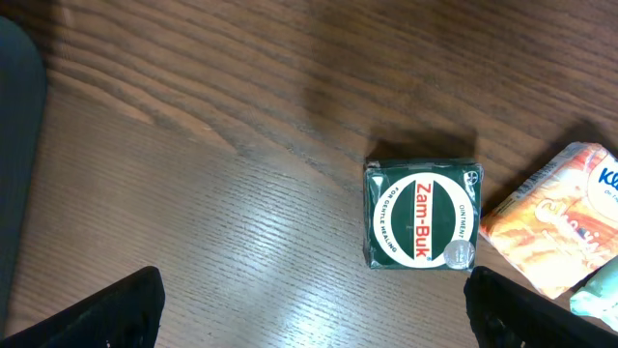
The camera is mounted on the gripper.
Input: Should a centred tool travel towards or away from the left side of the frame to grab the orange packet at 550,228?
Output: away from
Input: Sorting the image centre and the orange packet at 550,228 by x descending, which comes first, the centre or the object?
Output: the object
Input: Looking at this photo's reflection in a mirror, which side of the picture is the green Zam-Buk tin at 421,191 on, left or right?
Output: left
